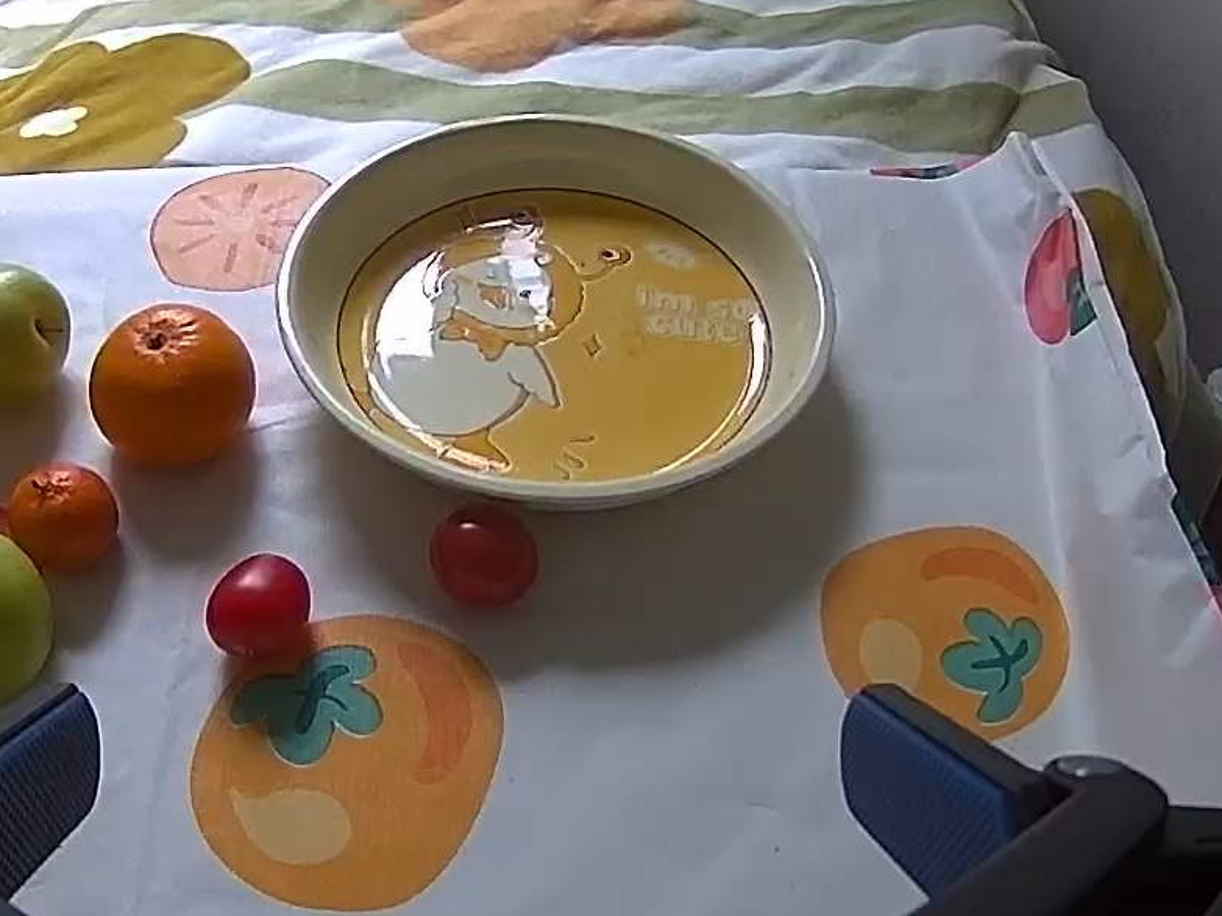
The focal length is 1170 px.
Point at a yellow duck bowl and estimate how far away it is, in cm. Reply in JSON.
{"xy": [557, 194], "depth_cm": 48.0}
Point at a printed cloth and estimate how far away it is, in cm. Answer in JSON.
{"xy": [598, 863], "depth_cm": 30.5}
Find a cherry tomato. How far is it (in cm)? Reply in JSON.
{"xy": [261, 603], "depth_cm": 33.9}
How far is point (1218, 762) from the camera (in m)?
0.265
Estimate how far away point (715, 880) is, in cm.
30.0
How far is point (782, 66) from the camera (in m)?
0.876
